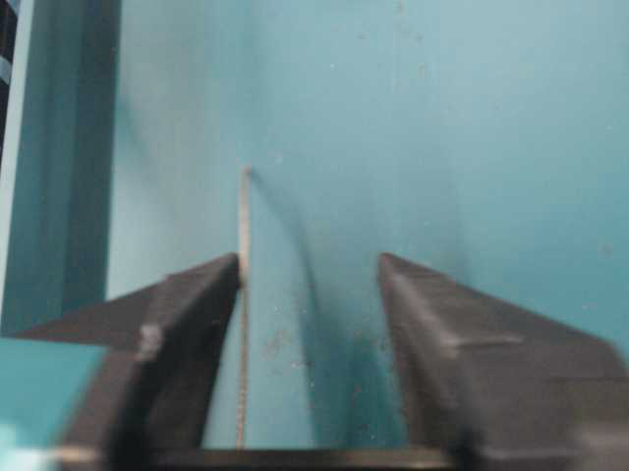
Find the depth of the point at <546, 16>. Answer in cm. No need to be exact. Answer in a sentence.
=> The distance from the camera to the point at <546, 16> comes out to 22 cm.
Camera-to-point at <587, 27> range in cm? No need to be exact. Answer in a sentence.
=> From where the picture was taken, the point at <587, 27> is about 22 cm away.
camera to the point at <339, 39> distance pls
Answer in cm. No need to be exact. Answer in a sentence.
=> The distance between the lens and the point at <339, 39> is 22 cm.
